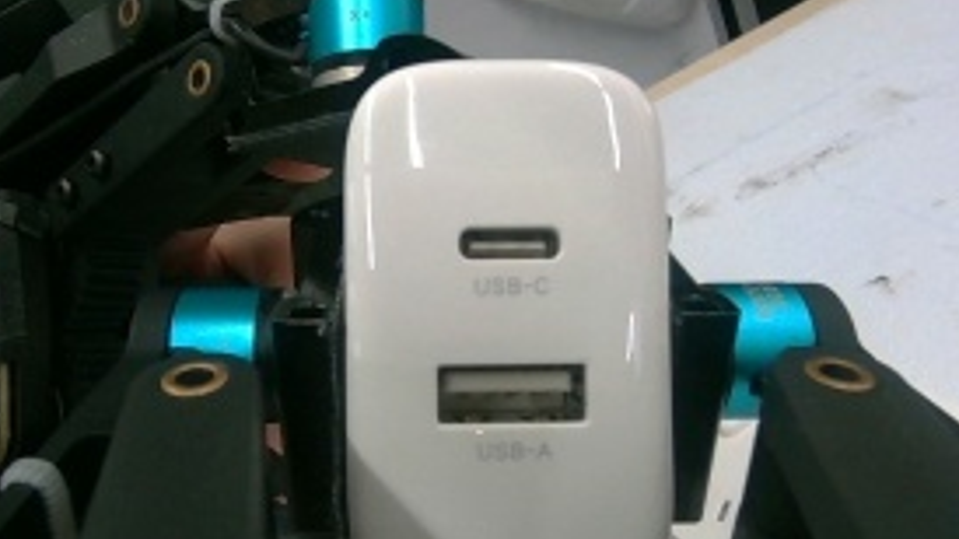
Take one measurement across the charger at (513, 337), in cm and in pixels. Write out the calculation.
True size ~ 3.4 cm
Endpoints: (344, 337), (670, 337)
Size in the image = 670 - 344 = 326 px
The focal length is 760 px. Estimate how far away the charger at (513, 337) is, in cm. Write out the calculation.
Depth = focal length * true size / size in the image = 760 * 3.4 / 326 = 7.9 cm
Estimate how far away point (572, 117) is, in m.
0.080
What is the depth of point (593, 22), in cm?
182.1
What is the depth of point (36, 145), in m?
0.130
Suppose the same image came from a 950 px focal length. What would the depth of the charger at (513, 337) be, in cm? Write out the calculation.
Depth = focal length * true size / size in the image = 950 * 3.4 / 326 = 9.9 cm
